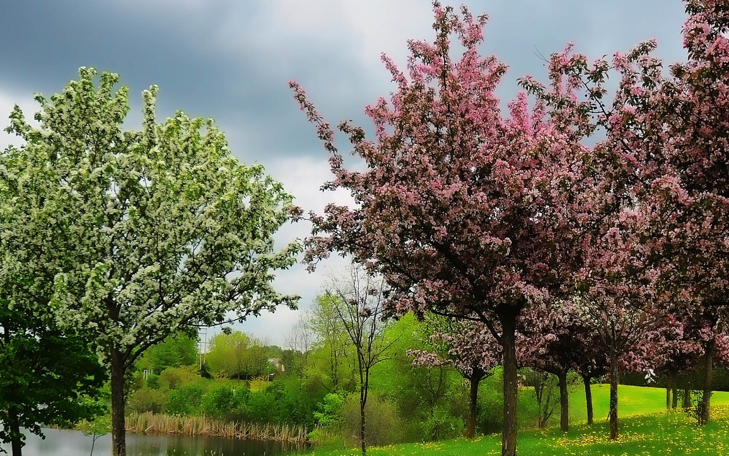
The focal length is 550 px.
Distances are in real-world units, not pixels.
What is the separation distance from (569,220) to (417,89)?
18.6 ft

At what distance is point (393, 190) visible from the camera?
14245 millimetres

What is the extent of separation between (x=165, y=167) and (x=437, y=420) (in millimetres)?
36341

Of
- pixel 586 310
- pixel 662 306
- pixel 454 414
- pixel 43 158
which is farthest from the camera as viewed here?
pixel 454 414

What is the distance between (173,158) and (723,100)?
16330 millimetres

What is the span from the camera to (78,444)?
61798 millimetres

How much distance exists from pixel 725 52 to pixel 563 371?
28.8 meters

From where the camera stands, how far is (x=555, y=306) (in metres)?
15.0

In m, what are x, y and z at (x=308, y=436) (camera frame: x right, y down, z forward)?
(-5.46, 20.69, 53.78)

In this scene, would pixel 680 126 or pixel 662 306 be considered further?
pixel 662 306

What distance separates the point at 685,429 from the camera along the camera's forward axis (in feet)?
92.1

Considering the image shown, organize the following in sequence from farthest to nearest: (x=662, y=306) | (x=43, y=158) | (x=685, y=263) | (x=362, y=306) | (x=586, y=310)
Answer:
1. (x=362, y=306)
2. (x=586, y=310)
3. (x=43, y=158)
4. (x=662, y=306)
5. (x=685, y=263)

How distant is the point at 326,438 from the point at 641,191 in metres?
42.3

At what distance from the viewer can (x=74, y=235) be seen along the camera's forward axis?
59.7 feet

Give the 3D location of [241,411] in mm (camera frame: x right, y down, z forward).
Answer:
(-15167, 23160, 69268)

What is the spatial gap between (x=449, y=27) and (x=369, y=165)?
4588 mm

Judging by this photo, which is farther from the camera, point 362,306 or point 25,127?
point 362,306

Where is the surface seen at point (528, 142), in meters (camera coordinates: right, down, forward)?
(4.65, -2.37, 15.45)

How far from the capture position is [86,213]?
18.4m

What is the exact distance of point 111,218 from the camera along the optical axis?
19268 mm

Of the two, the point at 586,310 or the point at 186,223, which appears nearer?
the point at 186,223

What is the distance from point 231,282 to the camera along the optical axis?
1982cm

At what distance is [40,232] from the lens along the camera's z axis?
18.3 metres
